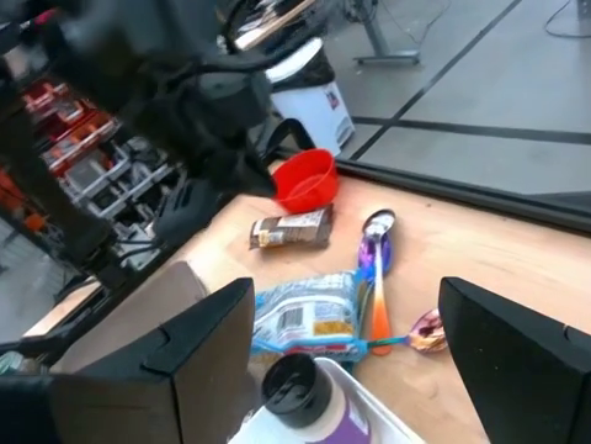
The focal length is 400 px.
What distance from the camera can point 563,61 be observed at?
2017 mm

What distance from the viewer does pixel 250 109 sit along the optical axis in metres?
0.301

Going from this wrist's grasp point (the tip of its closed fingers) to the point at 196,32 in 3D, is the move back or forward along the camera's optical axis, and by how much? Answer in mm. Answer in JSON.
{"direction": "forward", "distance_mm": 130}

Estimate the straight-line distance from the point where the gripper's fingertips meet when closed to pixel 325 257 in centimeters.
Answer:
41.3

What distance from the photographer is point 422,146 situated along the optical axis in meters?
2.098

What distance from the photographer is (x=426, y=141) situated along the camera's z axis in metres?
2.107

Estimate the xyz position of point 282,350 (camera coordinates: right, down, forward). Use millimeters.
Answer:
(-12, 124, 384)

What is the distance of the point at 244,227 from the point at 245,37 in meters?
2.026

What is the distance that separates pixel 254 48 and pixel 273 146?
5.734 ft

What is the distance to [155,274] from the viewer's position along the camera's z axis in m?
0.710

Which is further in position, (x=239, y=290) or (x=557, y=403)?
(x=239, y=290)

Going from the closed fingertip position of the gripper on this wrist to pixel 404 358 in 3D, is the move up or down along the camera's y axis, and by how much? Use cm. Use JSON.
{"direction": "down", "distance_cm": 10.7}

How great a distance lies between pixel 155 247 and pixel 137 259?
0.126 ft

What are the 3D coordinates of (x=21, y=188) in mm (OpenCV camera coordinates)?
(-347, -43, 511)

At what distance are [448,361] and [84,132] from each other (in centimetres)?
217.9

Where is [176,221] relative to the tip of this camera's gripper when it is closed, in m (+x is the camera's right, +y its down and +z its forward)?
(-0.102, -0.020, 0.189)

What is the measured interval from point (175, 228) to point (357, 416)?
0.194 meters

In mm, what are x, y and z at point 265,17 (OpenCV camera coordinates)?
(-187, -1275, 2494)

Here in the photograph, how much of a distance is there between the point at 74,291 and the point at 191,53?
27.84 inches

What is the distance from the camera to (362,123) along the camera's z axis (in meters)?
2.599

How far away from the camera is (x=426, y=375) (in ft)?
1.120

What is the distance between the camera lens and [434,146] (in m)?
2.048

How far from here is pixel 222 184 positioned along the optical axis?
1.089 ft

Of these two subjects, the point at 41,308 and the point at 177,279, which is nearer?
the point at 177,279

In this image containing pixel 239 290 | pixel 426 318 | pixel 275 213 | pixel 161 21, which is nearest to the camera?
pixel 239 290

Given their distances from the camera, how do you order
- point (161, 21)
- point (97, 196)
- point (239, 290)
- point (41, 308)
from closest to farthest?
1. point (239, 290)
2. point (161, 21)
3. point (97, 196)
4. point (41, 308)

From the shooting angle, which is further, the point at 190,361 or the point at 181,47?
the point at 181,47
